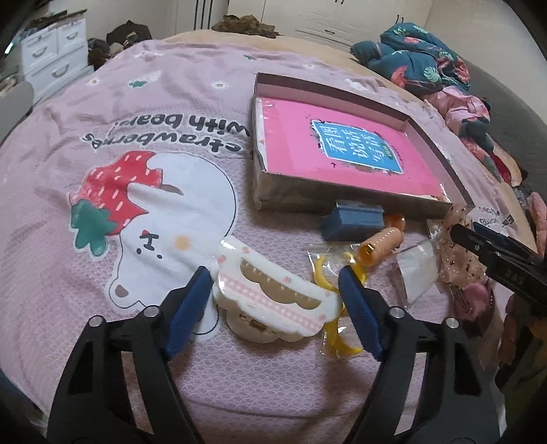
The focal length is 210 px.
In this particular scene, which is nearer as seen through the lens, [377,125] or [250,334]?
[250,334]

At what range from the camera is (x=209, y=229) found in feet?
0.459

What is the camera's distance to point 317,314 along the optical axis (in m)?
0.099

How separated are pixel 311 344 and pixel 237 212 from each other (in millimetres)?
106

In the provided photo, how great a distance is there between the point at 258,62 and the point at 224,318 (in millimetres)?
489

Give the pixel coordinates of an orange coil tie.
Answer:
[379,246]

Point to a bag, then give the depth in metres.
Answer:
(336, 338), 0.109 metres

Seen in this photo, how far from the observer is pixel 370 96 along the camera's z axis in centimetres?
40.9

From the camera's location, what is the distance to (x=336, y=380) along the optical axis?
0.093 metres

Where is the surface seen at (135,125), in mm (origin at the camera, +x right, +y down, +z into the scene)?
(-163, -110, 193)

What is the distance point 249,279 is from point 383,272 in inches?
4.25

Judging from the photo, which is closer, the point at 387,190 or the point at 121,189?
the point at 121,189

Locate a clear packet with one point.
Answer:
(415, 270)

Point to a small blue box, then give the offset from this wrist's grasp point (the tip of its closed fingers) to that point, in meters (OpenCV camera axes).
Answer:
[354,222], offset (0.057, -0.031, 0.009)

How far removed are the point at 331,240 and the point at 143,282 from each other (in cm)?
13.4

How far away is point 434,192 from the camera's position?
0.241 metres

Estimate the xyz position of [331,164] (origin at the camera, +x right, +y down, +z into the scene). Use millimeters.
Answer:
(63, -57, 215)

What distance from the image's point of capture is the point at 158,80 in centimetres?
25.9

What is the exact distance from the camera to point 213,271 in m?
0.109

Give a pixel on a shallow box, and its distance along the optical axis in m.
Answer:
(364, 142), 0.257 m

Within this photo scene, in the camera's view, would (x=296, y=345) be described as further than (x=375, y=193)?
No

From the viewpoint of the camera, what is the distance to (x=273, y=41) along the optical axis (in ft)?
2.606
